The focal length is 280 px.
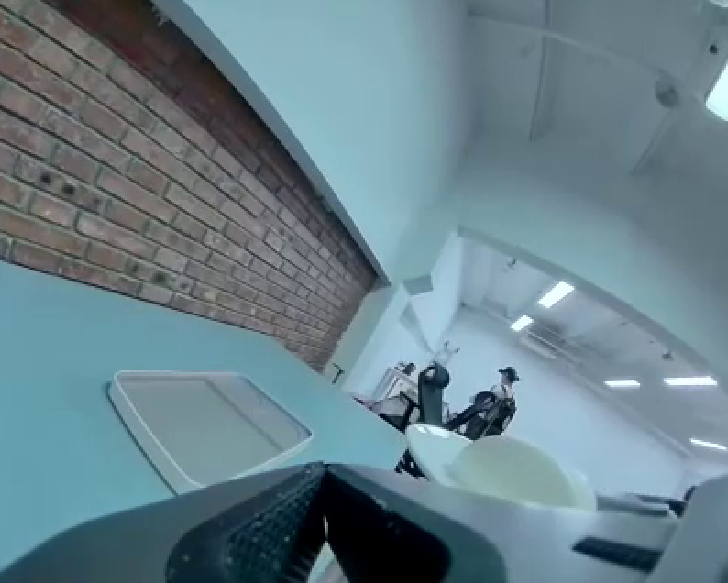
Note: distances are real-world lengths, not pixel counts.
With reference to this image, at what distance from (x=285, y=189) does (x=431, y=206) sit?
1.489 m

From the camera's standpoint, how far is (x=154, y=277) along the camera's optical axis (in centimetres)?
70.6

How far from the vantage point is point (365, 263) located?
1.942 meters

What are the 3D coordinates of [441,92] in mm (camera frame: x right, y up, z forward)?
(497, 1227, 1549)

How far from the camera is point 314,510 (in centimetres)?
8.5

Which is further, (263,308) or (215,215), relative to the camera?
(263,308)

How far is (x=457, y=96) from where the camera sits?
1.799 meters

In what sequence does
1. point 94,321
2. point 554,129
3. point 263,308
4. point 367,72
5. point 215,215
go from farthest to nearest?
point 554,129
point 263,308
point 367,72
point 215,215
point 94,321

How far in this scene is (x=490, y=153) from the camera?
7.830ft

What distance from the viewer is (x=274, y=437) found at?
1.371 feet

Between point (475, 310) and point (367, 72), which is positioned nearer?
point (367, 72)

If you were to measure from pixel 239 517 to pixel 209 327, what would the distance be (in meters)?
0.961

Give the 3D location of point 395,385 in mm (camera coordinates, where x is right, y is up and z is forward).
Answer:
(520, -1495, 4266)

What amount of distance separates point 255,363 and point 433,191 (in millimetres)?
1891

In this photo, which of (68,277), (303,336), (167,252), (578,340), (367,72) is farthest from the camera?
(578,340)

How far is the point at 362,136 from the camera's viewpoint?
43.45 inches

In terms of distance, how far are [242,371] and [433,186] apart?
6.383 feet

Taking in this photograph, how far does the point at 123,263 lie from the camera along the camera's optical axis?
605 millimetres

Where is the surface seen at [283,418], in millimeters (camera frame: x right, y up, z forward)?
(-158, -254, 499)

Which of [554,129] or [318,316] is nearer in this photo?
[318,316]

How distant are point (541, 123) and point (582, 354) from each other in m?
4.945

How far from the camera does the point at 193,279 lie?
83.6 cm

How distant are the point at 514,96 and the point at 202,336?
269.9 cm
